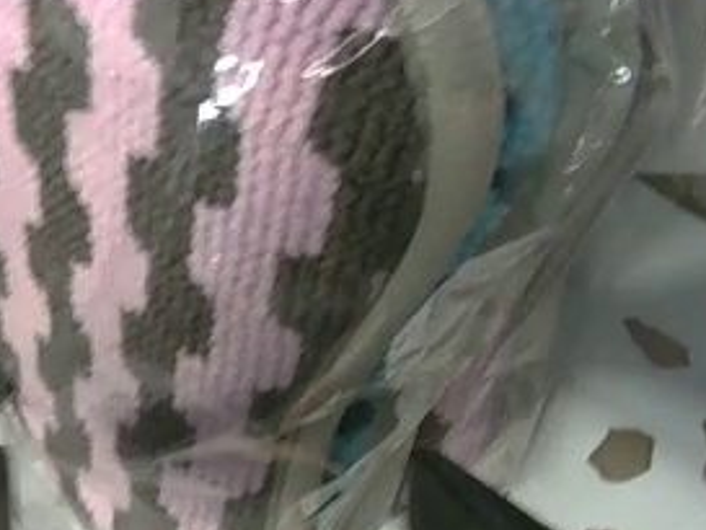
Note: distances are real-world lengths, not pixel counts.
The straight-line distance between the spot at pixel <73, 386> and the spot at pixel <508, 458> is 7.4 cm.
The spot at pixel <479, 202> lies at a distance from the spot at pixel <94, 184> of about 4.4 cm.
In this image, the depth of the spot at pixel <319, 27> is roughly 9.1 cm.
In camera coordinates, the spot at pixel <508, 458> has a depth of 17.5 cm.
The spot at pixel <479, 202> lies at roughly 10.4 cm from the camera.
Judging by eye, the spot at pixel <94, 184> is 11.7 cm from the camera.
